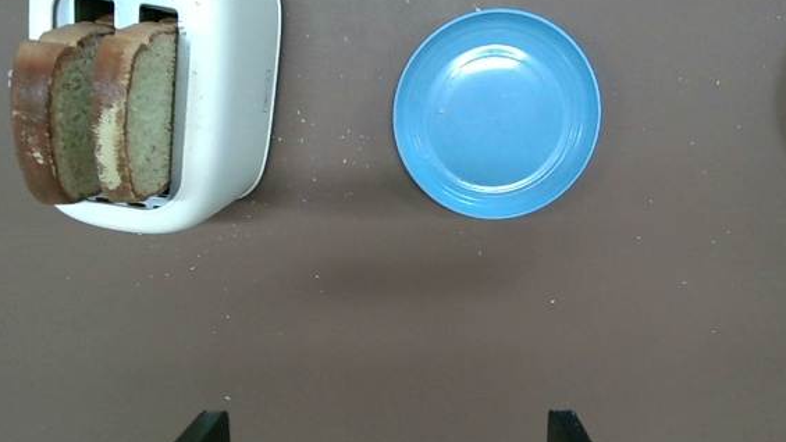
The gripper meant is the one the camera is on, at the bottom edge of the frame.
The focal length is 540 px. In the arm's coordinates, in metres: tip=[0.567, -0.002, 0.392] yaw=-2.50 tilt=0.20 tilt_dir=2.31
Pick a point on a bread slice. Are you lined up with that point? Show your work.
Bread slice: at (53, 66)
Where the gripper would land: (406, 168)
Error right in the image ≈ -0.191 m
Error up in the image ≈ 0.107 m
Image right, in the arm's axes = (cos(yaw), sin(yaw)) = (cos(-2.50), sin(-2.50)) = (-0.801, -0.598)
Image up, in the arm's axes = (-sin(yaw), cos(yaw)) = (0.598, -0.801)
Move = error right · image right + error up · image up = -0.191 · (-0.801, -0.598) + 0.107 · (0.598, -0.801) = (0.217, 0.029) m
Target = tip + move = (0.567, -0.002) + (0.217, 0.029) = (0.784, 0.027) m
Distance to move = √(0.217² + 0.029²) = 0.219 m
Lined up (within 0.02 m)? 0.219 ≥ 0.02, so no
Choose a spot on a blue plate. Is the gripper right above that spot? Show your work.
Blue plate: at (495, 114)
Where the gripper would land: (406, 168)
Error right in the image ≈ 0.089 m
Error up in the image ≈ 0.053 m
Image right, in the arm's axes = (cos(yaw), sin(yaw)) = (cos(-2.50), sin(-2.50)) = (-0.801, -0.598)
Image up, in the arm's axes = (-sin(yaw), cos(yaw)) = (0.598, -0.801)
Move = error right · image right + error up · image up = 0.089 · (-0.801, -0.598) + 0.053 · (0.598, -0.801) = (-0.040, -0.096) m
Target = tip + move = (0.567, -0.002) + (-0.040, -0.096) = (0.527, -0.098) m
Distance to move = √((-0.040)² + (-0.096)²) = 0.104 m
Lined up (within 0.02 m)? 0.104 ≥ 0.02, so no
